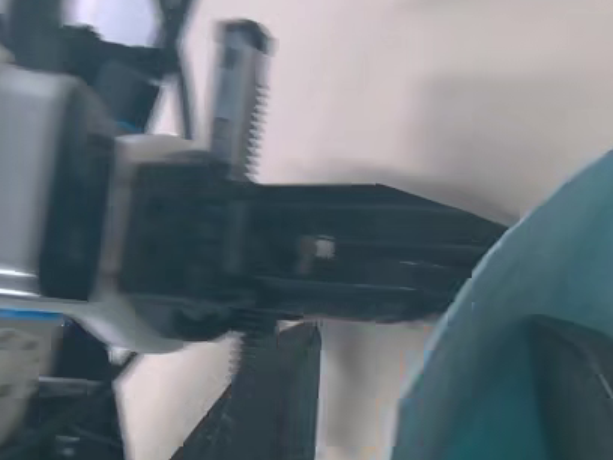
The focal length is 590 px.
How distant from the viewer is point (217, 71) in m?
0.157

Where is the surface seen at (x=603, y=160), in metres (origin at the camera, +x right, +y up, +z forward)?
(0.043, 0.010, 0.082)

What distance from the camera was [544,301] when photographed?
3.46 inches

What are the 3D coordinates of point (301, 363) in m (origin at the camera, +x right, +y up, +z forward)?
(-0.001, -0.018, 0.078)

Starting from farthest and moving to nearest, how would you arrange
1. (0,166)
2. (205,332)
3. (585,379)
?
1. (205,332)
2. (0,166)
3. (585,379)

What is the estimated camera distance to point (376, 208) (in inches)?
5.20

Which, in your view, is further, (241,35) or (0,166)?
(241,35)

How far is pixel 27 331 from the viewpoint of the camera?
0.242 m

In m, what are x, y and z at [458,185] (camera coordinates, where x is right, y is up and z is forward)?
(0.042, 0.012, 0.161)

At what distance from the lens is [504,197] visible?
0.143 m

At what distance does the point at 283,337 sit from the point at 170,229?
0.056 m

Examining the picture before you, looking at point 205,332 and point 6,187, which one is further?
point 205,332

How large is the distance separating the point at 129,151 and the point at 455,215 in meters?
0.071

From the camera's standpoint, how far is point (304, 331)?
0.278ft

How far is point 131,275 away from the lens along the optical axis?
128 millimetres

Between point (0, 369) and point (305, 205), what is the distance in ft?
0.559

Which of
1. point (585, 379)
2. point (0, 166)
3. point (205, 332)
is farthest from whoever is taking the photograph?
point (205, 332)

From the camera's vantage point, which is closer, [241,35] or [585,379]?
[585,379]

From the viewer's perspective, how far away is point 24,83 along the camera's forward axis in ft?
0.352

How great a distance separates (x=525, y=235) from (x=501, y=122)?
0.082m

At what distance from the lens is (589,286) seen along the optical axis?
8.9 centimetres

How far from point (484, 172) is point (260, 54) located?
66 mm
